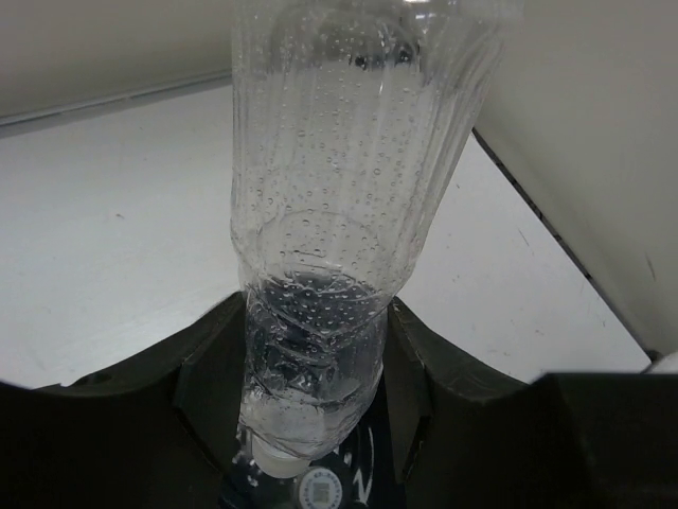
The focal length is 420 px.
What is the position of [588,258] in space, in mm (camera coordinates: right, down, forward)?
(457, -1, 732)

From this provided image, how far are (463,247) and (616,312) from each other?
0.310 m

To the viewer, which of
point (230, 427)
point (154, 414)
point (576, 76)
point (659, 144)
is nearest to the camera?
point (154, 414)

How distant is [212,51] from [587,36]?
0.570 metres

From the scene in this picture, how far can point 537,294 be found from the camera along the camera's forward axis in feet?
2.065

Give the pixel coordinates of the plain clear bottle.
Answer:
(339, 212)

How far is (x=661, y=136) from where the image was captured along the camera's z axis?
0.579m

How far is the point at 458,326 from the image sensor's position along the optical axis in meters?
0.575

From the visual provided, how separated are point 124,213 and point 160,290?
0.390ft

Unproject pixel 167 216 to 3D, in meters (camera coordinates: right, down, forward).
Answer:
(-0.216, -0.055, 0.549)

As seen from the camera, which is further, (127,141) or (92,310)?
(127,141)

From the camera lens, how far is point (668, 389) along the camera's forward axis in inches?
1.29

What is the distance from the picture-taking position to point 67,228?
51.2cm

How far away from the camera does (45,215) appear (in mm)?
513

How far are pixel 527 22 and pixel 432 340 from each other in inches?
30.10

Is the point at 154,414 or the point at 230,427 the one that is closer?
the point at 154,414

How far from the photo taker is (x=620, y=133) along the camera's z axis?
620 mm

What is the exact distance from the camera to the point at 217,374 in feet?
0.328
